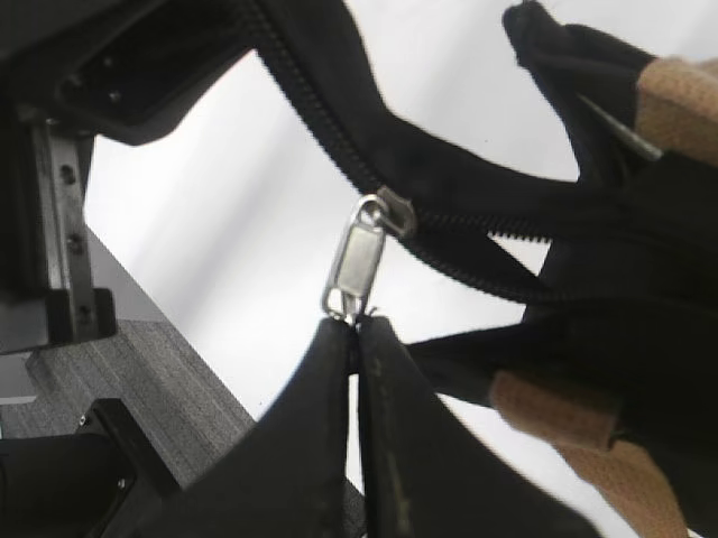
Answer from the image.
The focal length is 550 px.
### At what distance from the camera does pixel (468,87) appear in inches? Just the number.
12.8

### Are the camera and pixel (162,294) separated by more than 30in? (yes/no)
No.

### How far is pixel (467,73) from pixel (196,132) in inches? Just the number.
9.6

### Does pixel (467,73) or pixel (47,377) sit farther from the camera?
pixel (47,377)

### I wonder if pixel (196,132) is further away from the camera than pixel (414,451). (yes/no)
Yes.

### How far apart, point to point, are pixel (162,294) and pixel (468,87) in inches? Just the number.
11.9

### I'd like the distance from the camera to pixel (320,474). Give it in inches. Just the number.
2.6

